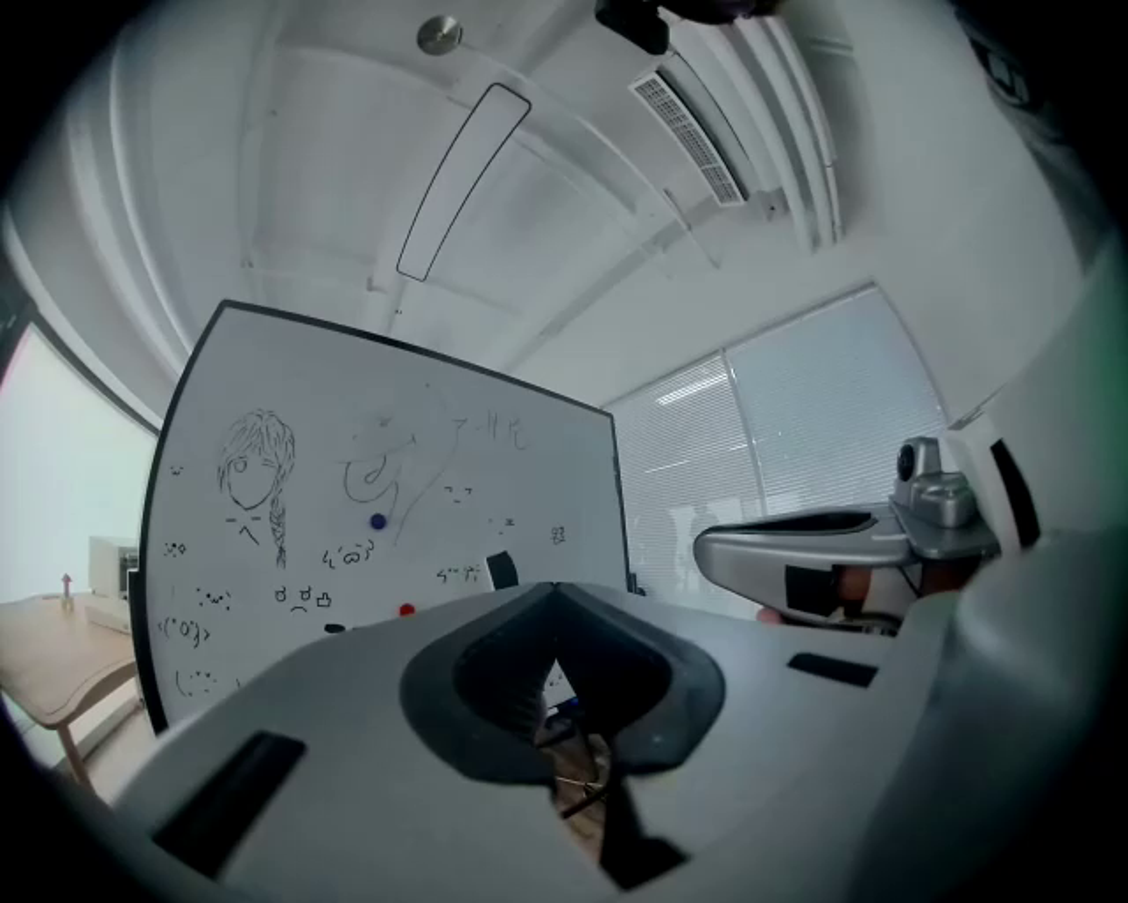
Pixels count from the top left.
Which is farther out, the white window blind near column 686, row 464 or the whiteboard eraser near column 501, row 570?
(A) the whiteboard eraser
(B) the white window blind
B
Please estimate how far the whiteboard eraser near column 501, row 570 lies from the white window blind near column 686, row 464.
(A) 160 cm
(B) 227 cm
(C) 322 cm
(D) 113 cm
A
